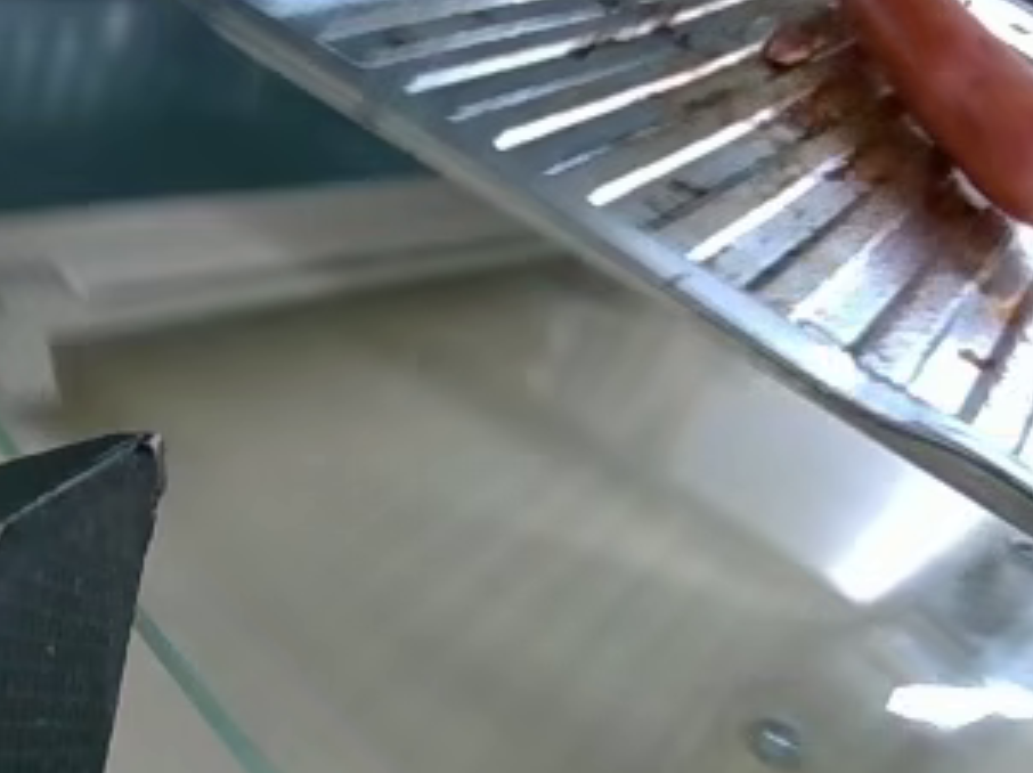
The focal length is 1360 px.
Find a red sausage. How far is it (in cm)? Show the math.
Location: (973, 90)
Edge pixels: (922, 121), (1000, 45)
Apparent size = √((1000 - 922)² + (121 - 45)²) = 109 px
Actual size ≈ 2.0 cm
Depth = focal length × actual size / apparent size = 1360 × 2.0 / 109 = 25.0 cm
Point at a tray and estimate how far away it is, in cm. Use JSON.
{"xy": [552, 39], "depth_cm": 24.5}
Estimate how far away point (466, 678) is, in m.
0.234
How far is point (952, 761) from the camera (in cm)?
26.5
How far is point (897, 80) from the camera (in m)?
0.267
